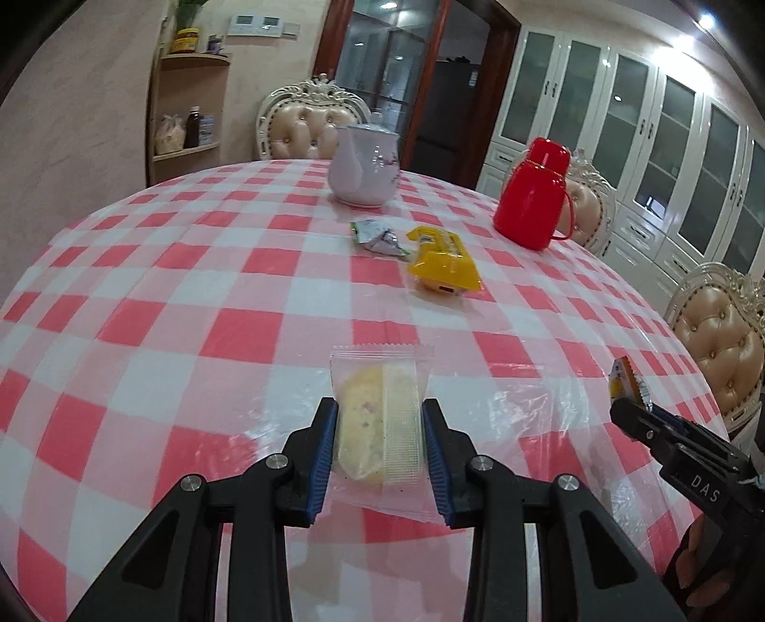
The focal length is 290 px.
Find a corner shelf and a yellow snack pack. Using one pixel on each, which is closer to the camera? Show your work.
Corner shelf: pixel (187, 110), depth ≈ 64.8 cm
Yellow snack pack: pixel (442, 261), depth ≈ 26.4 cm
Compare the depths: 26.4 < 64.8
Closer to the camera: yellow snack pack
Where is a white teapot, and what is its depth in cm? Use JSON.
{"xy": [363, 170], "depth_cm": 40.6}
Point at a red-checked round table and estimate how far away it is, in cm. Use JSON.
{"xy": [191, 286], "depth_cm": 22.7}
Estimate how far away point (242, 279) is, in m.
0.25
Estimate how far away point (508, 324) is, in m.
0.28
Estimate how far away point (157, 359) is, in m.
0.16
